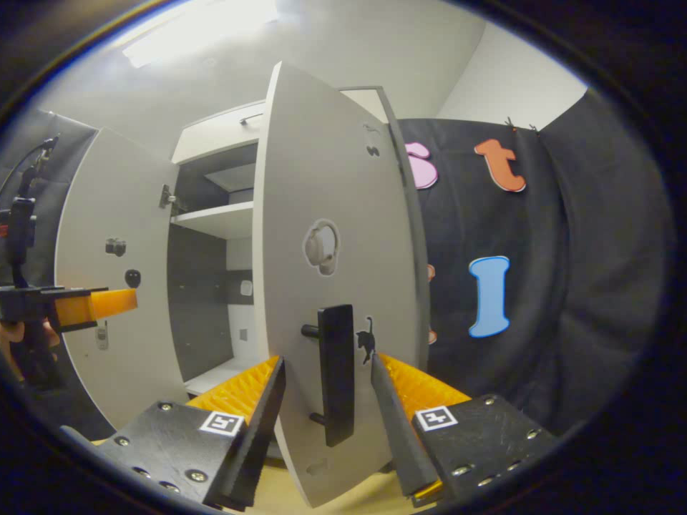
I'd like the distance from the camera to the spot at pixel [344, 250].
=> 20.9 cm.
What's the camera depth reading for the spot at pixel [281, 179]?
=> 16.2 cm.
Give me the difference in range between the spot at pixel [378, 242] and the spot at pixel [323, 208], the first being farther.
=> 6.1 cm.
Looking at this photo, what's the depth of the spot at pixel [238, 302]?
=> 64.5 cm.
If I'm looking through this camera, how far away is the spot at pixel [225, 232]?
=> 58.3 cm.
Camera-to-spot at pixel [261, 337] range?
=> 13.5 cm.
